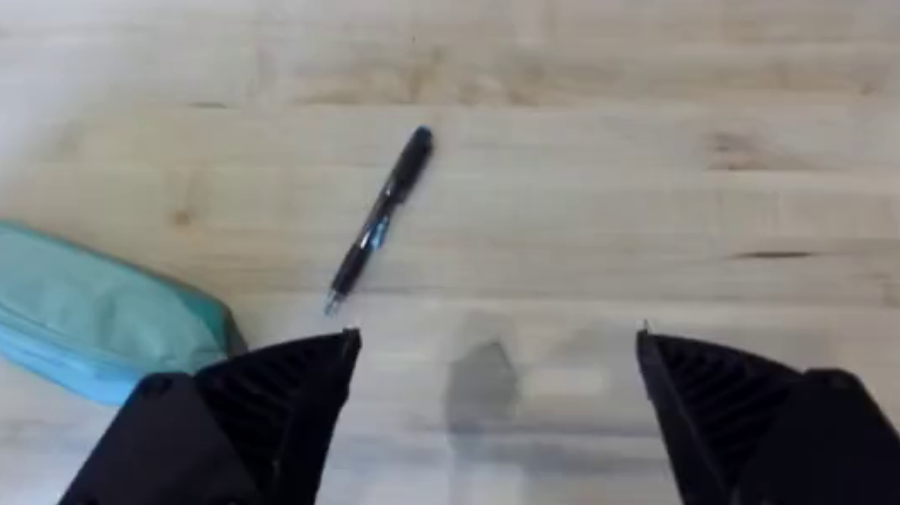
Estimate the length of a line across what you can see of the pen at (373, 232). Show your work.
True size ≈ 14.4 cm
Edges: (329, 314), (430, 129)
Apparent size = √((430 - 329)² + (314 - 129)²) = 211 px
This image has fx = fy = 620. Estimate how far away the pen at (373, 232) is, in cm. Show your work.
Depth = focal length · true size / apparent size = 620 · 14.4 / 211 = 42.3 cm
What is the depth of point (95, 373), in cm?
32.9
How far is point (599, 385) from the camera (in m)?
0.405
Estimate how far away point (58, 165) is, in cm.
44.7
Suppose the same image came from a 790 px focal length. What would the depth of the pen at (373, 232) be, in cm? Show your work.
Depth = focal length · true size / apparent size = 790 · 14.4 / 211 = 53.9 cm
